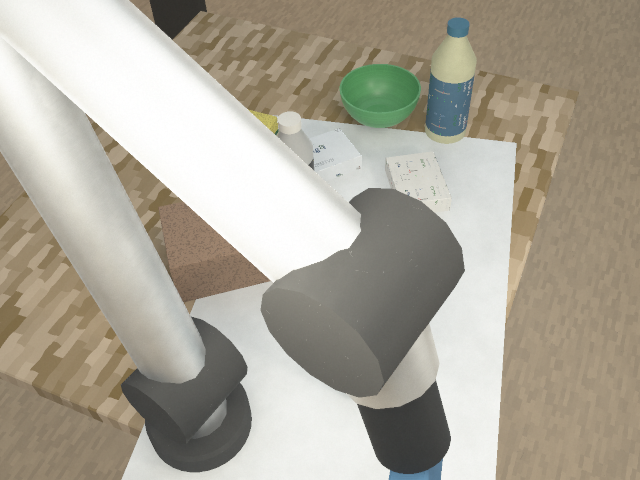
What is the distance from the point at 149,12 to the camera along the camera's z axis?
2961mm

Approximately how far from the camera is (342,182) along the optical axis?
41.45 inches

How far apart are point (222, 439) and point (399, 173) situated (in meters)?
0.464

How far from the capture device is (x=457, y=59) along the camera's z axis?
99.3cm

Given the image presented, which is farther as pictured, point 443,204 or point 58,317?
point 443,204

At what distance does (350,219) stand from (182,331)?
0.305 metres

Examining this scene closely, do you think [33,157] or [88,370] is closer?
[33,157]

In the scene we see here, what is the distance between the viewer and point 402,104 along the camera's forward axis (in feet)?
3.774

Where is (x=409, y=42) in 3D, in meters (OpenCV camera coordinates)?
(0.347, -0.766, 2.747)

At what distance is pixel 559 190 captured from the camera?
219.3 cm

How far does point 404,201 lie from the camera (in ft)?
1.389

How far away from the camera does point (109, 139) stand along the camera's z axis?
114.0 centimetres

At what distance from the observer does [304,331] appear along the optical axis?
0.410 m

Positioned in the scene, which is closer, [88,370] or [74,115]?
[74,115]

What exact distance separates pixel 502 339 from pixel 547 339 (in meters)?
1.054

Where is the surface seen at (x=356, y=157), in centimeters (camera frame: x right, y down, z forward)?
(5.4, -12.2, 104.9)

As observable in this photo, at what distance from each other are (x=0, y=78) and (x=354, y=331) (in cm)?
29.4
